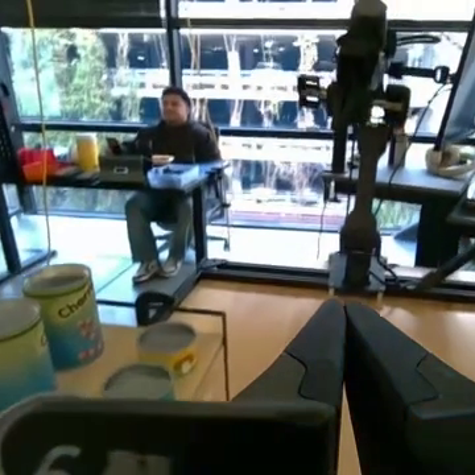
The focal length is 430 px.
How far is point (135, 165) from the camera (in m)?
2.263
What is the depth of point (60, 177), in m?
2.282
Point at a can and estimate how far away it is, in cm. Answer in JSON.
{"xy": [60, 285], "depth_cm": 44.2}
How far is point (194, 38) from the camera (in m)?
3.397
